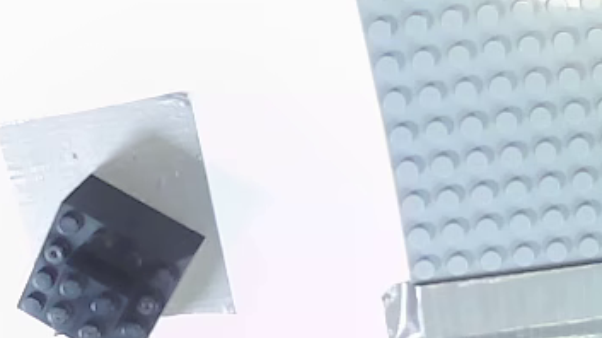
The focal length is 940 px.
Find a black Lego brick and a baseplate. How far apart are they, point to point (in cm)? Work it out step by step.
Black Lego brick: at (115, 258), depth ≈ 21.6 cm
Baseplate: at (532, 7), depth ≈ 18.7 cm
Gap in the image plane ≈ 10.8 cm
Depth gap = 21.6 − 18.7 = 2.9 cm
Straight-line distance = √(gap in the image plane² + depth gap²) = √(10.8² + 2.9²) = 11.2 cm
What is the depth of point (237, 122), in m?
0.215
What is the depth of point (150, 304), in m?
0.215
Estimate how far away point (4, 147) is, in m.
0.233
